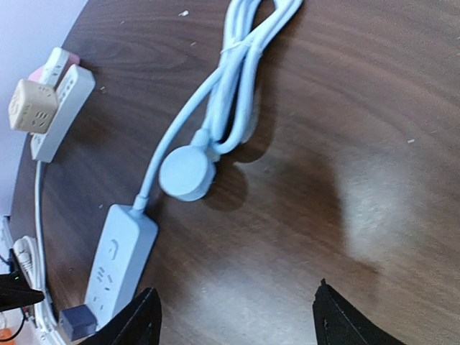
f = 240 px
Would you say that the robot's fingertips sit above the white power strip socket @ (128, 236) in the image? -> No.
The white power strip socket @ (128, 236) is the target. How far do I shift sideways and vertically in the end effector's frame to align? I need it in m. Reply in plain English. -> To line the gripper up with the white power strip socket @ (128, 236) in its own frame, it should move 0.089 metres to the left and 0.037 metres down.
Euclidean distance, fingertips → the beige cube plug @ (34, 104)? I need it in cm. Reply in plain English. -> The beige cube plug @ (34, 104) is located 32.7 centimetres from the end effector's fingertips.
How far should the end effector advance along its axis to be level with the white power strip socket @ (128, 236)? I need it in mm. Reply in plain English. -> Along the gripper's pointing direction, the white power strip socket @ (128, 236) lies ahead of the fingertips by 84 millimetres.
